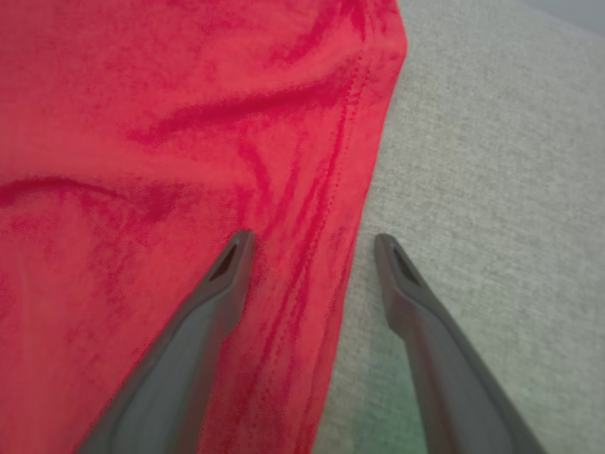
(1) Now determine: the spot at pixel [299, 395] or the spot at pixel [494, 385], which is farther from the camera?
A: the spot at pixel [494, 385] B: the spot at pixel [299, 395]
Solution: B
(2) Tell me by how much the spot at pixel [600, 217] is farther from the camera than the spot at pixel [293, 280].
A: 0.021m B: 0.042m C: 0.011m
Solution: A
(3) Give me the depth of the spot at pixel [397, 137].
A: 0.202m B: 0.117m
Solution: B
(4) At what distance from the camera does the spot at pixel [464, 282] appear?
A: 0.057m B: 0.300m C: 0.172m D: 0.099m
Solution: D
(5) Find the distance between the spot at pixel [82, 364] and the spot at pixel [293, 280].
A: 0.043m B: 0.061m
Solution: B
